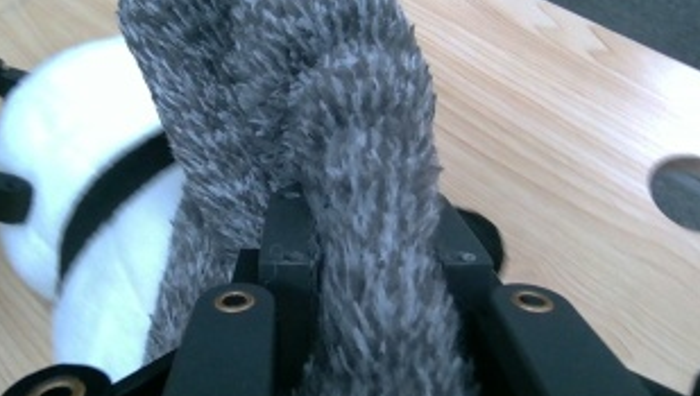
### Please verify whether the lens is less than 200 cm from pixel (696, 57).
yes

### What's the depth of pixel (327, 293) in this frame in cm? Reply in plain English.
Looks like 7.7 cm.

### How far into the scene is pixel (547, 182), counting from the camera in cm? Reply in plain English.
Looks like 29.3 cm.

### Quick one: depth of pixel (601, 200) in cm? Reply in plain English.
28.6 cm, roughly.

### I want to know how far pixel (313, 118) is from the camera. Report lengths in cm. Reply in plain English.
Roughly 9.0 cm from the viewpoint.

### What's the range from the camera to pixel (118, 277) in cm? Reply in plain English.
About 15.4 cm.

